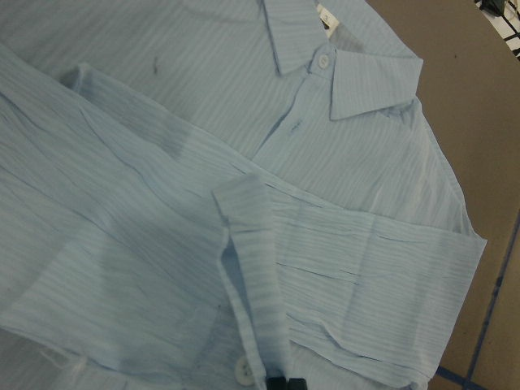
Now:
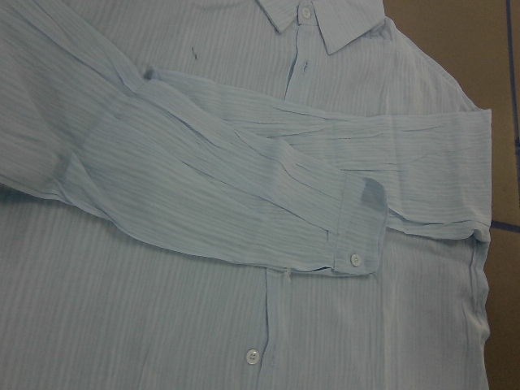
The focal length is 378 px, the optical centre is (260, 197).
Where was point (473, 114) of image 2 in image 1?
[466, 239]
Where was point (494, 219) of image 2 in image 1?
[441, 366]
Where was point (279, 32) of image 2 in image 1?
[281, 75]
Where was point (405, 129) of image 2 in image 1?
[384, 236]
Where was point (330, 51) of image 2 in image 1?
[334, 116]
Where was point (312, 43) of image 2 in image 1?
[315, 100]
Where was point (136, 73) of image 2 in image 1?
[60, 67]
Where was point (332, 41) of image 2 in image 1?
[342, 105]
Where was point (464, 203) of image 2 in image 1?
[414, 342]
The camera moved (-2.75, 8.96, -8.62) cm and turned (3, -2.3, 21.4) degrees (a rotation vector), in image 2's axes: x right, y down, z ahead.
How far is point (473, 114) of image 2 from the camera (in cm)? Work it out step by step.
Match in image 1: (466, 239)
Lens distortion: small
With the camera's turn undone = (466, 239) rotated by (-3, 2.3, -21.4) degrees = (491, 177)
Parallax in y = 177 − 114 = 63 px
Pixels from centre = 177 − 197 = -20 px
Depth = (focal length × move down − pixels from centre × move ahead) / parallax = (378 × 8.96 − (-20) × (-8.62)) / 63 = (3386.88 − 172.4) / 63 = 3214.48 / 63 = 51.0 cm
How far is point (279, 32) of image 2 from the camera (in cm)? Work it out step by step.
Match in image 1: (281, 75)
Lens distortion: small
With the camera's turn undone = (281, 75) rotated by (-3, 2.3, -21.4) degrees = (254, 94)
Parallax in y = 94 − 32 = 62 px
Pixels from centre = 94 − 197 = -103 px
Depth = (focal length × move down − pixels from centre × move ahead) / parallax = (378 × 8.96 − (-103) × (-8.62)) / 62 = (3386.88 − 887.86) / 62 = 2499.02 / 62 = 40.3 cm
